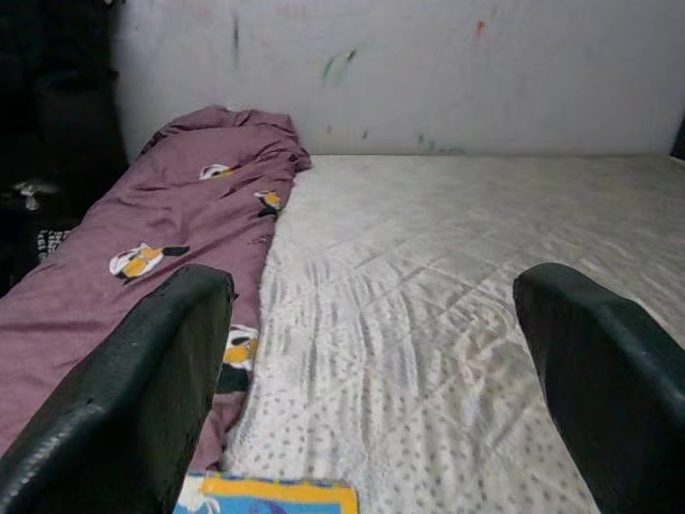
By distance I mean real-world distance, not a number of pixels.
Operator: Measure how far the spot at x=257, y=117 and the spot at x=486, y=206 are from each other. No need to be exact. Answer in a sentence.
Robot: The spot at x=257, y=117 and the spot at x=486, y=206 are 72 centimetres apart.
Operator: Find the depth of the spot at x=46, y=299. No need to be exact. Answer in a sentence.
Robot: The camera sees the spot at x=46, y=299 at a depth of 69 centimetres.
Operator: Work out which of the spot at x=402, y=480 and the spot at x=303, y=382 is closer to the camera. Answer in a sentence.
Robot: Comparing how far the spot at x=402, y=480 and the spot at x=303, y=382 are from the camera, the nearer is the spot at x=402, y=480.
Operator: Determine the distance from the spot at x=402, y=480 to the spot at x=46, y=299. No need to be exact. Answer in a sentence.
Robot: As the crow flies, the spot at x=402, y=480 to the spot at x=46, y=299 is 60 centimetres.
Operator: Quick one: the spot at x=86, y=330 nearer the lens than the spot at x=257, y=117? (yes/no)
Robot: yes
Operator: For this image, determine the depth of the spot at x=486, y=206. No need to be exact. Answer in a sentence.
Robot: The camera sees the spot at x=486, y=206 at a depth of 104 centimetres.
Operator: What is the direct line distance between the spot at x=188, y=195 and the spot at x=86, y=330? No need to be exact. Answer in a sentence.
Robot: Between the spot at x=188, y=195 and the spot at x=86, y=330, the distance is 46 centimetres.
